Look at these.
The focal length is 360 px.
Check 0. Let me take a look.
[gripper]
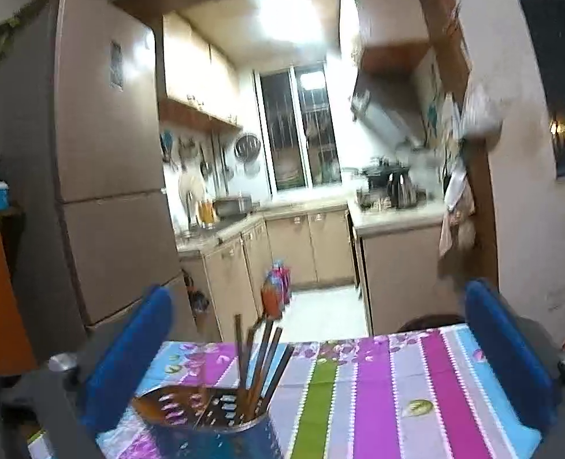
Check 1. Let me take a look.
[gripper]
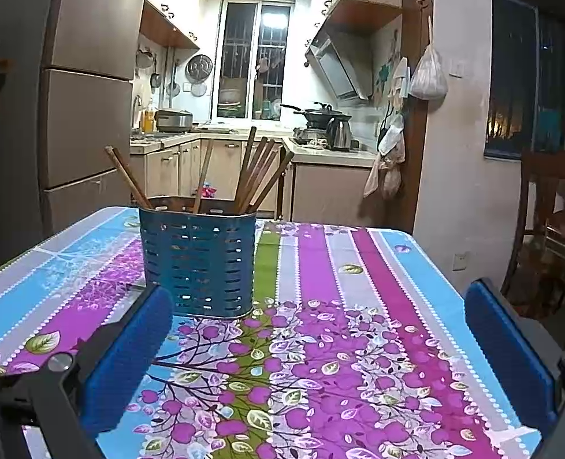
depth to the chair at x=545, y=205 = 1.60 m
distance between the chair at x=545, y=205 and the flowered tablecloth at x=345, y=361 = 1.87 m
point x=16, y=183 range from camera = 0.88 m
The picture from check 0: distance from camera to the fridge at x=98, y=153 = 1.01 m
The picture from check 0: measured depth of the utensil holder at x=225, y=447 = 0.30 m
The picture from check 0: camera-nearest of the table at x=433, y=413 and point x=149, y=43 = The table at x=433, y=413
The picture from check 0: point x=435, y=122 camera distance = 1.87 m
